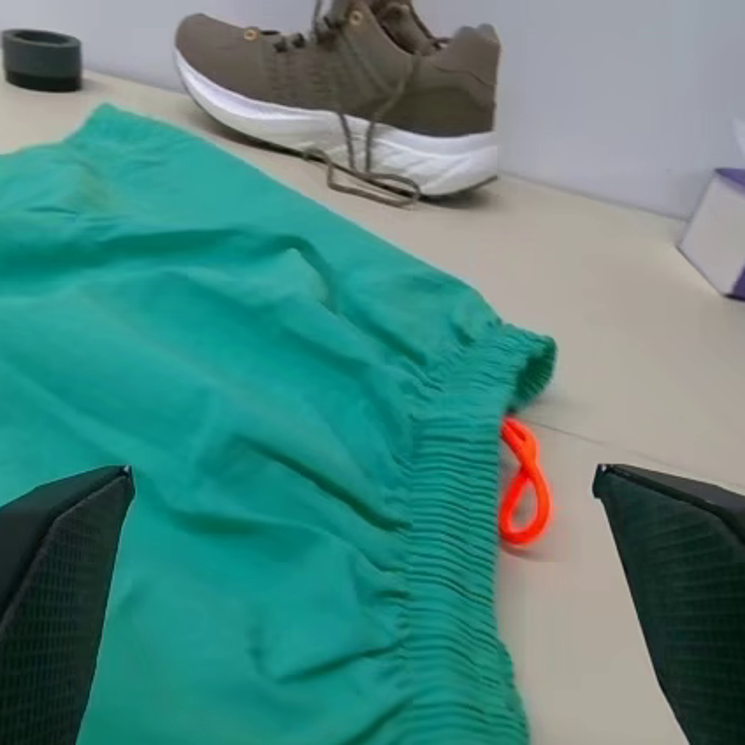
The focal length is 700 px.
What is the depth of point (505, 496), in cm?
23.2
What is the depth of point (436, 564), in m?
0.19
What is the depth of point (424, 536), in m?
0.19
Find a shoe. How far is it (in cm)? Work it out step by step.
Location: (368, 95)
Opposite edges: (189, 92), (494, 101)
Size in pixels = √((494 - 189)² + (101 - 92)²) = 305 px
Actual size ≈ 21.4 cm
Distance from the camera = focal length × actual size / size in pixels = 700 × 21.4 / 305 = 49.1 cm
